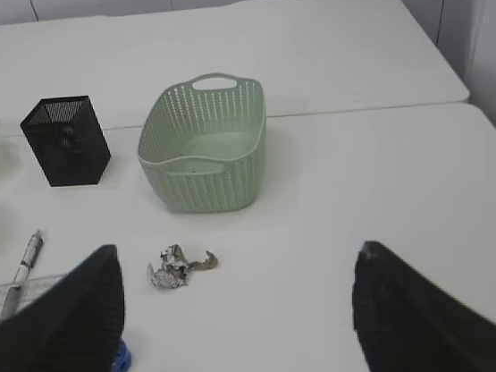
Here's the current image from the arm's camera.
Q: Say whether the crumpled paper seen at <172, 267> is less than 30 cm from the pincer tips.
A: no
